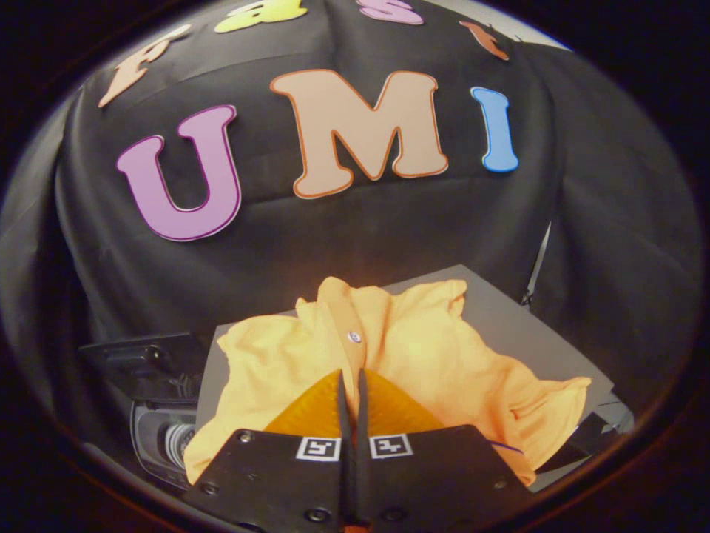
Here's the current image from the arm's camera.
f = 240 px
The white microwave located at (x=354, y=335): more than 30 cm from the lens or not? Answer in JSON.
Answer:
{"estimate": null}
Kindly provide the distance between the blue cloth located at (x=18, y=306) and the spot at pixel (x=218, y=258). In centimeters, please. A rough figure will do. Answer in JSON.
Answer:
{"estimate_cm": null}
